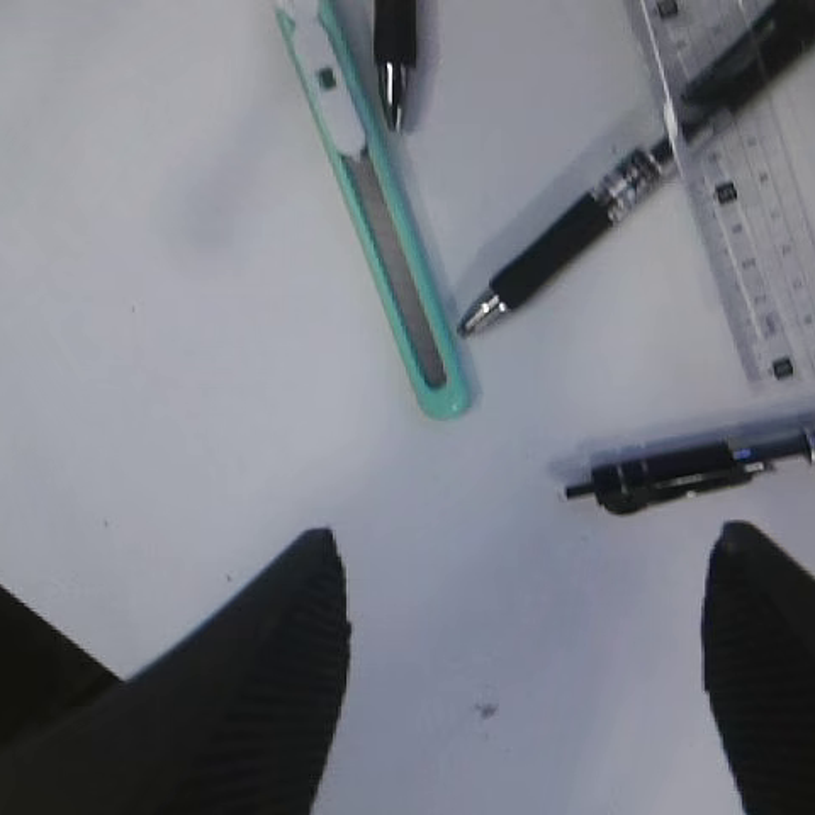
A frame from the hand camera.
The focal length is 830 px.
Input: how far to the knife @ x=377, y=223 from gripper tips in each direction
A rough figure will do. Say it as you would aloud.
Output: left by thirty-eight millimetres, up by sixteen millimetres and forward by one hundred thirty-one millimetres
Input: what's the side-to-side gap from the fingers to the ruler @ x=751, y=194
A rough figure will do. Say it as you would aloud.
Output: right by sixty-seven millimetres
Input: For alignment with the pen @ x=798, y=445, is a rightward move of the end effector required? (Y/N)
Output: Y
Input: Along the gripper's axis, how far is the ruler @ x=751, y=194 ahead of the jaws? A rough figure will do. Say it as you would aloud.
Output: one hundred thirty-four millimetres
